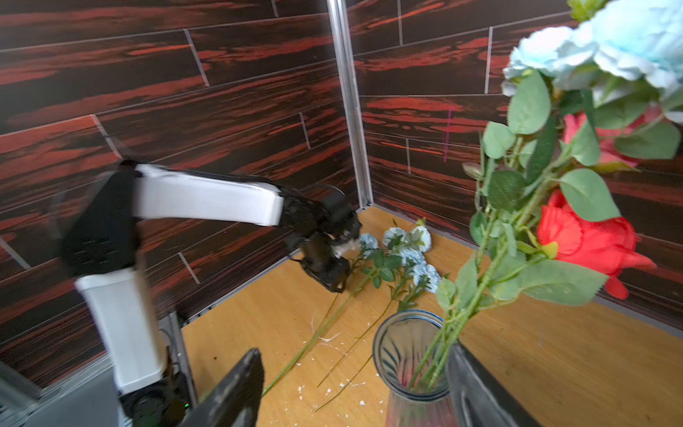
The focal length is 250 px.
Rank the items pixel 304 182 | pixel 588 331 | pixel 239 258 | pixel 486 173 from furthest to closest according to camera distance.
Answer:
pixel 304 182 → pixel 239 258 → pixel 588 331 → pixel 486 173

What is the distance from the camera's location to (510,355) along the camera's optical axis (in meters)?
0.460

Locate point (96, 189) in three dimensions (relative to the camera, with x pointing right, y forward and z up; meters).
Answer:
(-0.286, 0.304, 0.026)

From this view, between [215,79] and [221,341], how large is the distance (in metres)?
0.607

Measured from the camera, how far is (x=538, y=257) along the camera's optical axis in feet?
0.700

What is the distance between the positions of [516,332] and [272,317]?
551mm

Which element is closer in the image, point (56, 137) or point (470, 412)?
point (470, 412)

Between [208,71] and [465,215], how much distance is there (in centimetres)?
75.7

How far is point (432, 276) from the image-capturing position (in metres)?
0.607

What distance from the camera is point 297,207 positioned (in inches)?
16.93

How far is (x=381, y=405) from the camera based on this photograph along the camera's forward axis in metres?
0.442

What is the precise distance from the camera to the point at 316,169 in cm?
90.9

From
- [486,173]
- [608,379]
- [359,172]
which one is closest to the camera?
[486,173]

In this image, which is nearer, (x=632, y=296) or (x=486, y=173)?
(x=486, y=173)

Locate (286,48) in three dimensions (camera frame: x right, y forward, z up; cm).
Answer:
(-15.6, 72.8, 43.8)

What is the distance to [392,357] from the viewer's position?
0.318 metres

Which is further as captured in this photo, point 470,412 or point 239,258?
point 239,258

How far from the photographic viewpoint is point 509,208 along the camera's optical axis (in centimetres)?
22.4

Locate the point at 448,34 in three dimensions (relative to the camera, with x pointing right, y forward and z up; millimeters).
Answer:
(233, 547, 365)

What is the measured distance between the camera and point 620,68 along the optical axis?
0.151 m

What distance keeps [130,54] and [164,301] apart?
1.873 ft

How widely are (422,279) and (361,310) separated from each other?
0.163 m

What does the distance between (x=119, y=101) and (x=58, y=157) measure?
0.504ft
